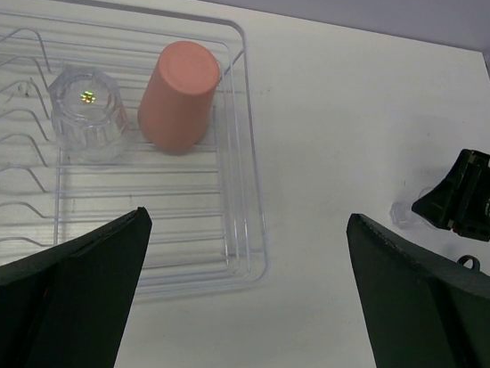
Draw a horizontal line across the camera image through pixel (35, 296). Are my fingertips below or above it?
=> Above.
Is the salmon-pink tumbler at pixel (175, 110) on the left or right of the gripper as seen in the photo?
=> Left!
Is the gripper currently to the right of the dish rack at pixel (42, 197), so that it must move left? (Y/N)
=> Y.
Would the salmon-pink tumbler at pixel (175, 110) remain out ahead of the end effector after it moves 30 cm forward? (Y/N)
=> N.
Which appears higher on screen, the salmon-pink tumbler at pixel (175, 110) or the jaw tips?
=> The salmon-pink tumbler at pixel (175, 110).
